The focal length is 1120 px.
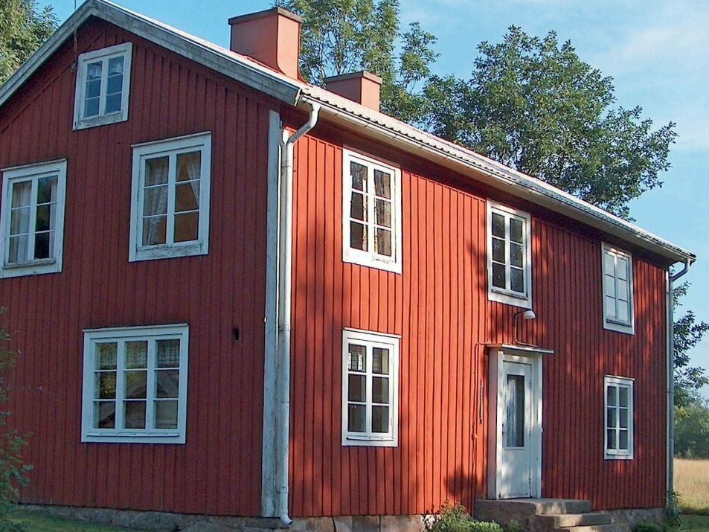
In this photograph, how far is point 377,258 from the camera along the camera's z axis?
15979 millimetres

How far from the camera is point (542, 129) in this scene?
3629 cm

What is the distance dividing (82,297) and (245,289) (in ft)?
9.63

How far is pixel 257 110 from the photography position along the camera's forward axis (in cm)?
1475

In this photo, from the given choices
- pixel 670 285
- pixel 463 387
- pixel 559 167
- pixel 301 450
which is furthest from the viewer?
pixel 559 167

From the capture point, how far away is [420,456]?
1654 centimetres

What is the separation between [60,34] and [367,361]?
6.77m

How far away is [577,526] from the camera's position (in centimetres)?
1717

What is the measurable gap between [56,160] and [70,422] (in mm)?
3959

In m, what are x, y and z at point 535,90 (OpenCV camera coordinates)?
(5.91, -5.75, 36.90)

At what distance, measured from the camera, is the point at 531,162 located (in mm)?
36648

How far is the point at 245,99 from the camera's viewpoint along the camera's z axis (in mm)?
14871

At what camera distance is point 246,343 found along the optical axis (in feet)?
47.2

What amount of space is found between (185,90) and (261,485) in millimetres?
5549

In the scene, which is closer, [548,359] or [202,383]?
[202,383]

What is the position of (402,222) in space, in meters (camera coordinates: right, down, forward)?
(0.71, -0.63, 16.54)

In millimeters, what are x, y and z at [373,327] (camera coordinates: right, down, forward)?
(262, 870, 15795)

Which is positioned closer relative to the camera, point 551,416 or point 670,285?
point 551,416

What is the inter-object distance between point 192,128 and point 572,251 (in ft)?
28.5

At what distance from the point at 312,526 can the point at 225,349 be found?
8.34ft

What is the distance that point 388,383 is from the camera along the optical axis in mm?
16071

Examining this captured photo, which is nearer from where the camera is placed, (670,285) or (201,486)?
(201,486)

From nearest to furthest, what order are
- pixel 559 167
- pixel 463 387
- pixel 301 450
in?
pixel 301 450 → pixel 463 387 → pixel 559 167
